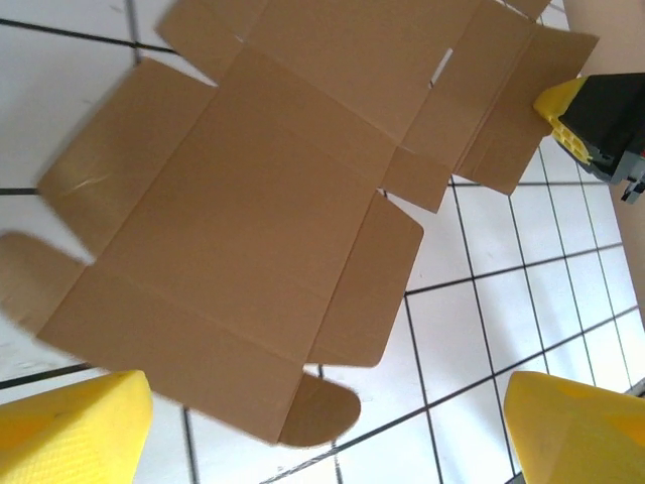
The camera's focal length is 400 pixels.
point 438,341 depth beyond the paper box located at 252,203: 8 cm.
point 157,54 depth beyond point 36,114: 5 cm.
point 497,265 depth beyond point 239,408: 18 cm.
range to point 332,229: 32 cm.
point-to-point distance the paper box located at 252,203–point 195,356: 11 cm.
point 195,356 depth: 25 cm.
